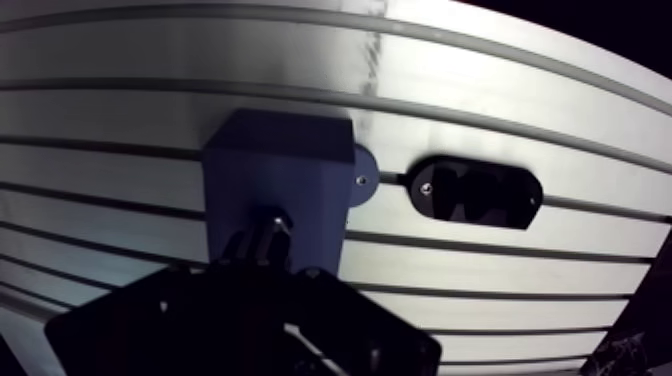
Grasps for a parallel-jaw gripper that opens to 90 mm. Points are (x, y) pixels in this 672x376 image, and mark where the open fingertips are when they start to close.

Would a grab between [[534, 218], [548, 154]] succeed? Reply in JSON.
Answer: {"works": false, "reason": "slips"}

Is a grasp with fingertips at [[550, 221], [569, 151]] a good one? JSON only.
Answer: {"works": false, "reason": "misses"}

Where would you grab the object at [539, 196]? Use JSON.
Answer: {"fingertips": [[474, 226], [484, 151]]}

